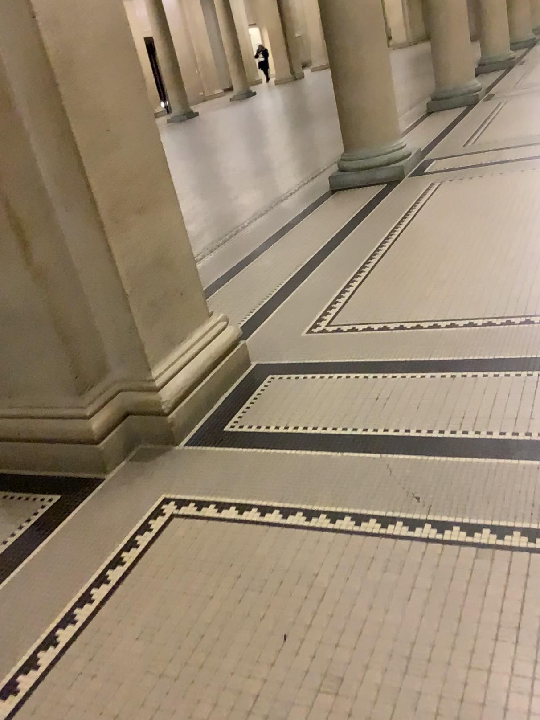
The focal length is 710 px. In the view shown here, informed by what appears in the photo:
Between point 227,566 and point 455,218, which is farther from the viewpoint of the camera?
point 455,218

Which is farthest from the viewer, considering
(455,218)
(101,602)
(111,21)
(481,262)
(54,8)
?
(455,218)

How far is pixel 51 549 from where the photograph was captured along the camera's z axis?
2.35m

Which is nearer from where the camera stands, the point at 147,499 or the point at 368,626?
the point at 368,626

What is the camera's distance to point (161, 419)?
2890 millimetres

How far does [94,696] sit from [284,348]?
78.0 inches

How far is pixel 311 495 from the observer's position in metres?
2.31

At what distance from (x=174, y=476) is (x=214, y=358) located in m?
0.73

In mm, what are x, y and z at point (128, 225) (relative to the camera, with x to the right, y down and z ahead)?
(-548, -520, 2735)

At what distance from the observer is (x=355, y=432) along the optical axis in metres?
2.60

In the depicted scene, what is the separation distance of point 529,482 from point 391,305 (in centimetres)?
169

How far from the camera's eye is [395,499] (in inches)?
87.0

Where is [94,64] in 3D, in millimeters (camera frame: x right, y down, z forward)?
(-635, -1068, 2564)

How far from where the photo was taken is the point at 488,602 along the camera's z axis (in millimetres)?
1719

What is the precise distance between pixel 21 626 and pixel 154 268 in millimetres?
1469

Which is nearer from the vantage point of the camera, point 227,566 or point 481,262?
point 227,566

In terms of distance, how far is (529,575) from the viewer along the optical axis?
1771 mm

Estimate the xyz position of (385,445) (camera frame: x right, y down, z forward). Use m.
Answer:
(0.40, 0.30, 2.47)

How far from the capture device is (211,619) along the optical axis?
1885 mm

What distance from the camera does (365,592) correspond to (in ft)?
6.07

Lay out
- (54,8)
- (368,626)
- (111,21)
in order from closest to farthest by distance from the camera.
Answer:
(368,626) → (54,8) → (111,21)

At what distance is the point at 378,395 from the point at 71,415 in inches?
47.3

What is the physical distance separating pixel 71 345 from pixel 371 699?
173 cm
